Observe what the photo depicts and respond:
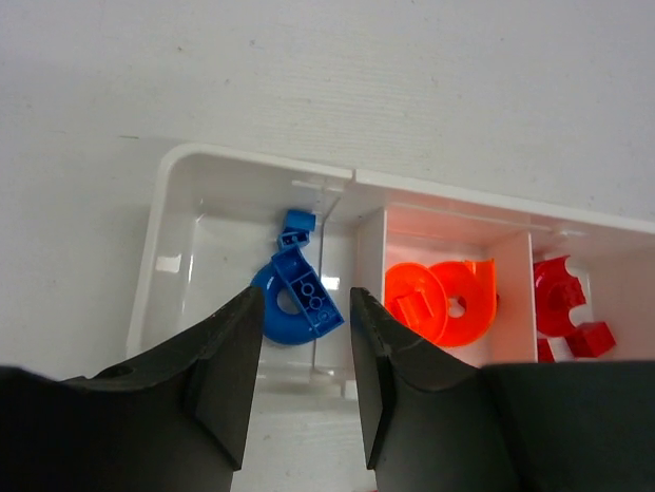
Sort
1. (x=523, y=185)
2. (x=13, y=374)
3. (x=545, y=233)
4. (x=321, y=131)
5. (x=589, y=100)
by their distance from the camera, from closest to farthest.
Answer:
(x=13, y=374)
(x=545, y=233)
(x=321, y=131)
(x=523, y=185)
(x=589, y=100)

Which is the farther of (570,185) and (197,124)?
(570,185)

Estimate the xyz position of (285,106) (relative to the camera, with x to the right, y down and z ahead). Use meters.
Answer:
(-0.026, -0.087, 0.258)

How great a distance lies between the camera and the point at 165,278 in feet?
0.59

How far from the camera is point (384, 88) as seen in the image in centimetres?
28.0

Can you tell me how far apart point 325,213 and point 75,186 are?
13.3cm

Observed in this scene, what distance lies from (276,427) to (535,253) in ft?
0.62

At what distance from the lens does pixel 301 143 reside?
25.5 centimetres

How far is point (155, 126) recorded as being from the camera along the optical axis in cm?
23.5

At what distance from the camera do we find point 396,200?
0.20 m

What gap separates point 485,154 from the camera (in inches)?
11.34

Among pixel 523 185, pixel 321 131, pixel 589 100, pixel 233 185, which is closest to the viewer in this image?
pixel 233 185

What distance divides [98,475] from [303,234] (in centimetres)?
18.4

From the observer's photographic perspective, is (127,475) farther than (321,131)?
No

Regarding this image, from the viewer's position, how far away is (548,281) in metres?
0.25

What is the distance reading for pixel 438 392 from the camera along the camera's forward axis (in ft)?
0.14

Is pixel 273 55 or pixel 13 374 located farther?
pixel 273 55

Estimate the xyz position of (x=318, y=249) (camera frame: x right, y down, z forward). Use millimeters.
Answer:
(-5, 2, 238)

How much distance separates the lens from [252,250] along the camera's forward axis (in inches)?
9.03

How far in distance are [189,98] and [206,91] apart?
0.01 metres

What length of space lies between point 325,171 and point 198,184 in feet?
0.20

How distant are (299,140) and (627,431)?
0.24 metres

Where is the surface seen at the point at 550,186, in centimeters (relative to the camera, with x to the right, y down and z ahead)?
(16.1, -4.3, 29.6)
